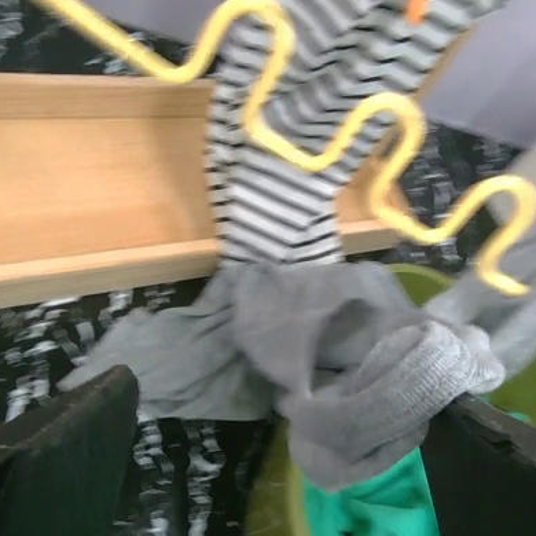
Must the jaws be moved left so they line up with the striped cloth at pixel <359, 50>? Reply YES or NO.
NO
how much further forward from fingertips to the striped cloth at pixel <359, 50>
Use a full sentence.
The along-axis distance from the fingertips to the striped cloth at pixel <359, 50> works out to 0.336 m.
